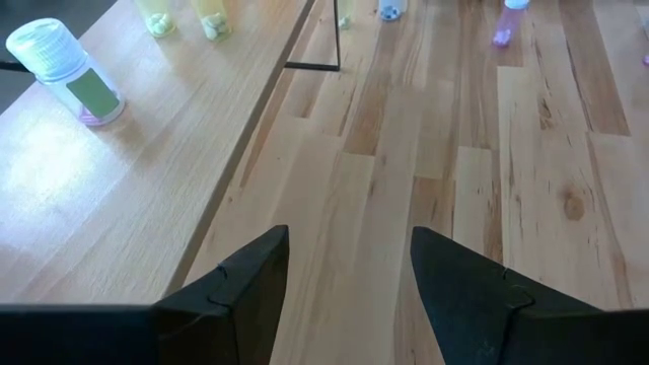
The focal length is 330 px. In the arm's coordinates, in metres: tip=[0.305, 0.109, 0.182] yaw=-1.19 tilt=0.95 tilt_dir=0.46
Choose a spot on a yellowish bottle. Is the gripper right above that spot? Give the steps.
Yellowish bottle: at (208, 19)
Spot straight below the gripper: (366, 342)
Error right in the image ≈ -0.107 m
Error up in the image ≈ 0.211 m
Image right, in the arm's axes = (cos(yaw), sin(yaw)) = (cos(-1.19), sin(-1.19)) = (0.372, -0.928)
Image up, in the arm's axes = (-sin(yaw), cos(yaw)) = (0.928, 0.372)
Move = error right · image right + error up · image up = -0.107 · (0.372, -0.928) + 0.211 · (0.928, 0.372) = (0.156, 0.178) m
Goal = tip + move = (0.305, 0.109) + (0.156, 0.178) = (0.461, 0.287) m
Distance to move = √(0.156² + 0.178²) = 0.237 m
Lined up (within 0.02 m)? 0.237 ≥ 0.02, so no
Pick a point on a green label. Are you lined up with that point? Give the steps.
Green label: at (88, 87)
Spot straight below the gripper: (366, 342)
Error right in the image ≈ -0.164 m
Error up in the image ≈ 0.123 m
Image right, in the arm's axes = (cos(yaw), sin(yaw)) = (cos(-1.19), sin(-1.19)) = (0.372, -0.928)
Image up, in the arm's axes = (-sin(yaw), cos(yaw)) = (0.928, 0.372)
Move = error right · image right + error up · image up = -0.164 · (0.372, -0.928) + 0.123 · (0.928, 0.372) = (0.053, 0.198) m
Goal = tip + move = (0.305, 0.109) + (0.053, 0.198) = (0.358, 0.307) m
Distance to move = √(0.053² + 0.198²) = 0.205 m
Lined up (within 0.02 m)? 0.205 ≥ 0.02, so no
